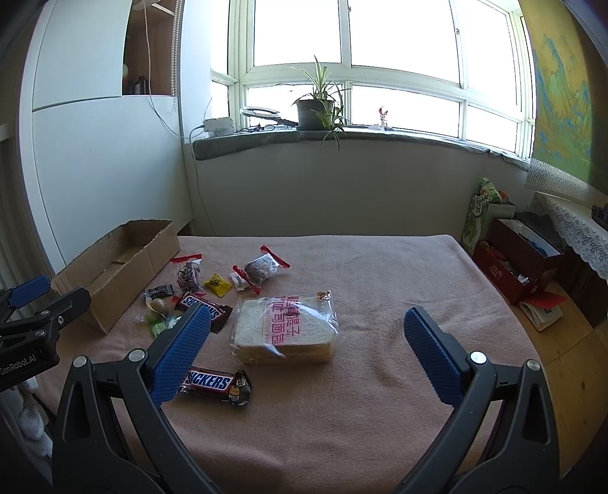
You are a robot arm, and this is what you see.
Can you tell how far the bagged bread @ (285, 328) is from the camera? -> around 22.2 cm
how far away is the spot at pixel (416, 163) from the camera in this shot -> around 76.4 cm
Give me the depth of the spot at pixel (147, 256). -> around 32.7 cm
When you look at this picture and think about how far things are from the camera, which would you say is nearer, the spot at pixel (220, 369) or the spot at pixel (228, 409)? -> the spot at pixel (228, 409)
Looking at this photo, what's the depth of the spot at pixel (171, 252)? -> around 40.3 cm
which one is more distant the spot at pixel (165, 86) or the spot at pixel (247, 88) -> the spot at pixel (247, 88)
